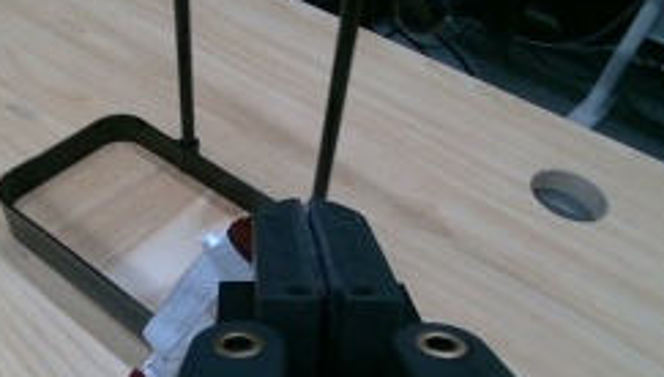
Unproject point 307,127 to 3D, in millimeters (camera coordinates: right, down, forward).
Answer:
(-18, -43, 420)

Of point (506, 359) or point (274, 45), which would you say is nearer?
point (506, 359)

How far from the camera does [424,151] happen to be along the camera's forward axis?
16.59 inches

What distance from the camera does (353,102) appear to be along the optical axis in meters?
0.450

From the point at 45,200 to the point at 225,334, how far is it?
28.7 cm

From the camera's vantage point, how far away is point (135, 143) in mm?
363

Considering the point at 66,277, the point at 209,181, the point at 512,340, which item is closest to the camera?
the point at 66,277

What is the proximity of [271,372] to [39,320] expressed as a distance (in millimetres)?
252

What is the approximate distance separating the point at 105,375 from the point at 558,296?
9.66 inches

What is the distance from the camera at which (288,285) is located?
3.22 inches

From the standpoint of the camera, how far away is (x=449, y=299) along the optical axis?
32.9cm

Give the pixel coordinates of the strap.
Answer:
[184, 299]

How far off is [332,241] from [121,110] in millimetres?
345

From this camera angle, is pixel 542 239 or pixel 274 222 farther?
pixel 542 239

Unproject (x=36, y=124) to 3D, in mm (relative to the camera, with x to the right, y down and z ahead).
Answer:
(-197, -44, 379)

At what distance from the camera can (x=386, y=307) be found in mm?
79

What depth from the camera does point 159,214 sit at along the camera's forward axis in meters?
0.324

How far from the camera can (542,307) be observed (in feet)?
1.102
